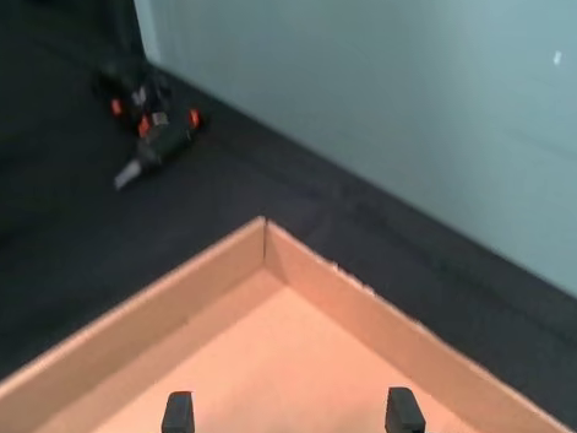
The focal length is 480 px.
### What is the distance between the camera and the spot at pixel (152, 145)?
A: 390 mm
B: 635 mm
A

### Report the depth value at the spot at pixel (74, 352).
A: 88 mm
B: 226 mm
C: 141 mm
B

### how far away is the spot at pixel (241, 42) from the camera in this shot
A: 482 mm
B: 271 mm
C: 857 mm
C

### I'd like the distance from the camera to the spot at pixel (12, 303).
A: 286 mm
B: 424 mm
A

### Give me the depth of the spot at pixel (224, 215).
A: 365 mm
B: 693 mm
A

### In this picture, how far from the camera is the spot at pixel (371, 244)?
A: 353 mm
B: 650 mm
A

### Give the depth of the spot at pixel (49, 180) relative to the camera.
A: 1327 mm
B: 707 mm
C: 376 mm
C

